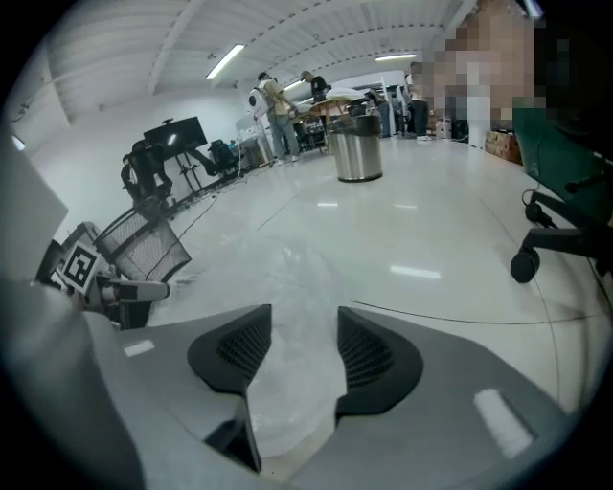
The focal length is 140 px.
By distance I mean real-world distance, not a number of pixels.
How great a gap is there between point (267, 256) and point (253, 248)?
0.08 meters

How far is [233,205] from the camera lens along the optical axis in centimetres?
93.9

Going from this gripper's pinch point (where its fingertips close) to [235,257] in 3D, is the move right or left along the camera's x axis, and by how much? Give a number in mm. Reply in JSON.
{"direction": "left", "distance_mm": 205}

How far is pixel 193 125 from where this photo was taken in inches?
81.71

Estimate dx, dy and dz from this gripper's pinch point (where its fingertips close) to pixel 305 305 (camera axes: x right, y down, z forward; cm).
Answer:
(0.5, 6.0, 12.8)

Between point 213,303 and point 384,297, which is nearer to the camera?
point 384,297

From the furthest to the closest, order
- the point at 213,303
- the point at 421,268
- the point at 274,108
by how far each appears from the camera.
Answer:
1. the point at 274,108
2. the point at 213,303
3. the point at 421,268

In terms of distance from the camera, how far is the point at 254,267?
1.138 ft

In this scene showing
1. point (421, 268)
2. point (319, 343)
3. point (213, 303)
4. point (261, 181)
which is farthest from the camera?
point (261, 181)

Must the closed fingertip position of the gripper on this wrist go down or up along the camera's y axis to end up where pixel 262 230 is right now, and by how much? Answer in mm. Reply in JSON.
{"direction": "up", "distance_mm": 88}

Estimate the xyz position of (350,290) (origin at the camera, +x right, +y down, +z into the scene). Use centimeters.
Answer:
(7.6, 8.7, 23.5)

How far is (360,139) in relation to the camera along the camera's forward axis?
0.53 meters

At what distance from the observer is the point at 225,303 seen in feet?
0.90

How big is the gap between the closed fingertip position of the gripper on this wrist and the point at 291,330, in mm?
134

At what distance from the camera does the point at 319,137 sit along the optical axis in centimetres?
468.2

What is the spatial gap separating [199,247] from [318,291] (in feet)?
1.83

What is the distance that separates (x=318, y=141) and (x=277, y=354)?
599.0cm

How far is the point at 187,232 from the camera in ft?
2.58

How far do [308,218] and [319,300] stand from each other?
29.9 cm

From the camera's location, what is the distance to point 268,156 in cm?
339.3

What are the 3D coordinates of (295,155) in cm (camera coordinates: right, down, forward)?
(-17.7, -141.6, 221.3)

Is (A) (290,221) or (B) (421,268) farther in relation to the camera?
(A) (290,221)

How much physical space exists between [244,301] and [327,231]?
10.61 inches

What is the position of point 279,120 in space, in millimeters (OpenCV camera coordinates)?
(-420, -1878, 1856)

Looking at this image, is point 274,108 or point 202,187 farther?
point 202,187

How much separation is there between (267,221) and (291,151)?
7.077 feet

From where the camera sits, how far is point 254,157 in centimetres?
355.2
